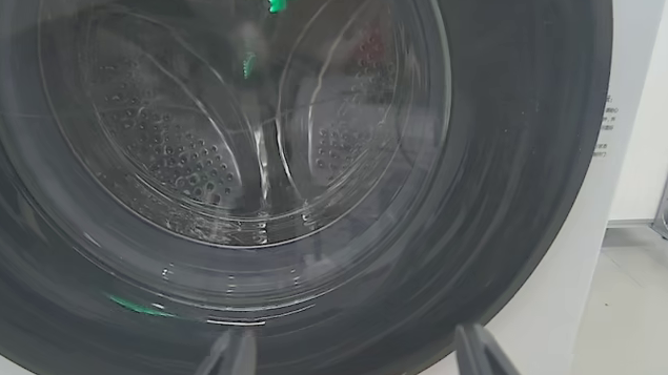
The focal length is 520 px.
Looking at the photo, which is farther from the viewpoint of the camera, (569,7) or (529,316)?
(529,316)

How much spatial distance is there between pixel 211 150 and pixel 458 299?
209 millimetres

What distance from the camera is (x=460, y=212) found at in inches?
12.58

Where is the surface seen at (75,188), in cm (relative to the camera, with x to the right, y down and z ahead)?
(-18.3, 0.2, 37.7)

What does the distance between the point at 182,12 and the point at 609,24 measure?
0.250 meters

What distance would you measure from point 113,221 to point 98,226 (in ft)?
0.037

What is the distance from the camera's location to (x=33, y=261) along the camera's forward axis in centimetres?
35.0

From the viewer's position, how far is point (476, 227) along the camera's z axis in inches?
12.46

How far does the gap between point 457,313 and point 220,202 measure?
0.200 meters

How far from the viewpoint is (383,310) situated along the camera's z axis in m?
0.344

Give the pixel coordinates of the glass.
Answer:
[221, 82]

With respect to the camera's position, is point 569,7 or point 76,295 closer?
point 569,7

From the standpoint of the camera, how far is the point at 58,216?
367 mm

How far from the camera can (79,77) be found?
36.5 cm

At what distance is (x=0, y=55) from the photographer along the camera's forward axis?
33.7cm

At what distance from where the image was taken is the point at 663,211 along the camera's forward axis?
3.629 feet

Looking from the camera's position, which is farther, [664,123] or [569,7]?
[664,123]

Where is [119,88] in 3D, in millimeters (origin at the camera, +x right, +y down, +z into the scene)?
(-146, -66, 375)
